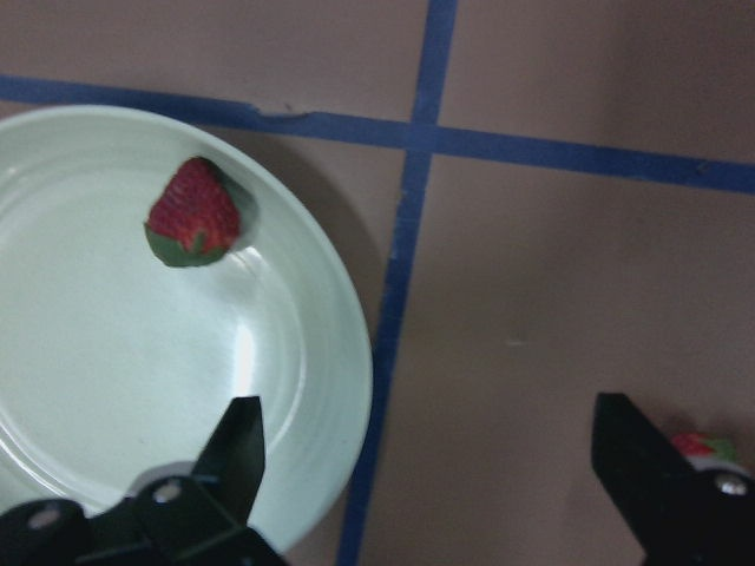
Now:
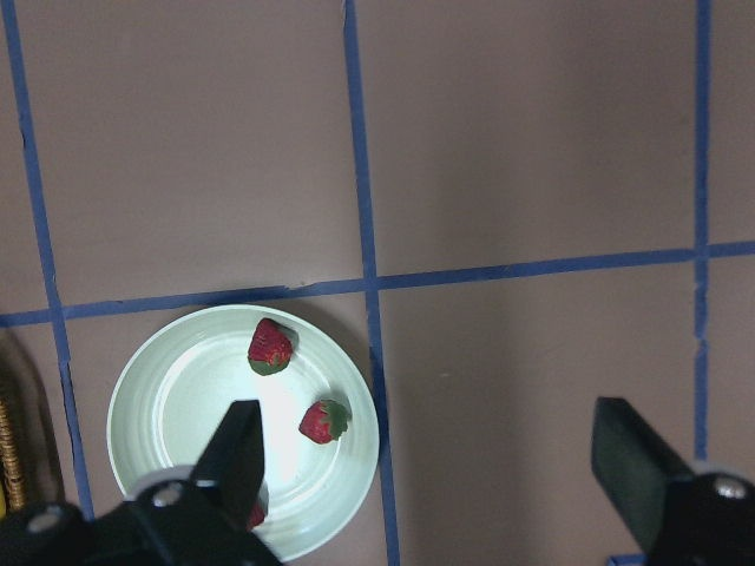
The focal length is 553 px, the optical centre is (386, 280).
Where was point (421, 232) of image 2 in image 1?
[550, 52]
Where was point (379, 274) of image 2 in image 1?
[443, 122]
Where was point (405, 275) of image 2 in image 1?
[493, 135]
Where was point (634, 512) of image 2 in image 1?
on the gripper
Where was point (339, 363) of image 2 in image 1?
[325, 278]
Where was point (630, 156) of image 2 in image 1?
out of view
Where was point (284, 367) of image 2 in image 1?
[214, 260]
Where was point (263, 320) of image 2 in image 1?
[195, 159]
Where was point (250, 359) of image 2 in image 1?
[149, 228]
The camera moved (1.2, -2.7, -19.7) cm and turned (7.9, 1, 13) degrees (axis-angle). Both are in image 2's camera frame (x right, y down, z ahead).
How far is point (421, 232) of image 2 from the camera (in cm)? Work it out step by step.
In image 1: (550, 52)
Lens distortion: small
Without the rotation = (550, 52) rotated by (-7.9, -1, -13) degrees = (488, 109)
Shift in y = 109 - 232 = -123 px
Pixels from centre = 109 - 280 = -171 px
Depth = (focal length · move down - pixels from centre · move ahead) / shift = (553 · (-2.7) - (-171) · (-19.7)) / (-123) = (-1493.1 - 3368.7) / (-123) = -4861.8 / (-123) = 39.5 cm
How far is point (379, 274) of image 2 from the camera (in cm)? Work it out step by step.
In image 1: (443, 122)
Lens distortion: small
Without the rotation = (443, 122) rotated by (-7.9, -1, -13) degrees = (404, 194)
Shift in y = 194 - 274 = -80 px
Pixels from centre = 194 - 280 = -86 px
Depth = (focal length · move down - pixels from centre · move ahead) / shift = (553 · (-2.7) - (-86) · (-19.7)) / (-80) = (-1493.1 - 1694.2) / (-80) = -3187.3 / (-80) = 39.8 cm
